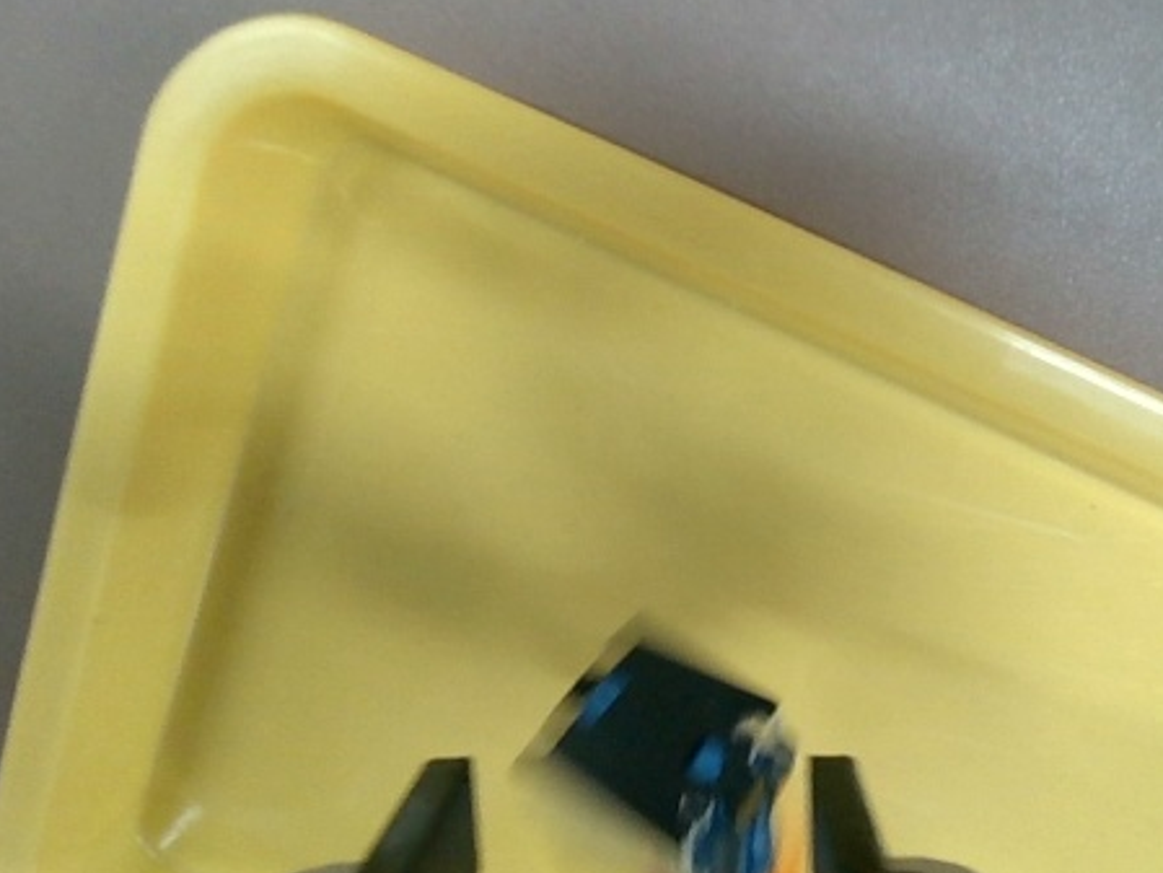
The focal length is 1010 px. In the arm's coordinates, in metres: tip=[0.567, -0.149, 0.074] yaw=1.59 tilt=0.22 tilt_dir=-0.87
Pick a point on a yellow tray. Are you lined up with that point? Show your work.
Yellow tray: at (459, 389)
Going straight down, the gripper lands at: (687, 675)
Error right in the image ≈ -0.059 m
Error up in the image ≈ 0.052 m
Image right, in the arm's axes = (cos(yaw), sin(yaw)) = (cos(1.59), sin(1.59)) = (-0.019, 1.000)
Image up, in the arm's axes = (-sin(yaw), cos(yaw)) = (-1.000, -0.019)
Move = error right × image right + error up × image up = -0.059 × (-0.019, 1.000) + 0.052 × (-1.000, -0.019) = (-0.051, -0.060) m
New position = tip + move = (0.567, -0.149) + (-0.051, -0.060) = (0.516, -0.209) m
Length of the move = √((-0.051)² + (-0.060)²) = 0.079 m
Lined up (within 0.02 m)? 0.079 ≥ 0.02, so no
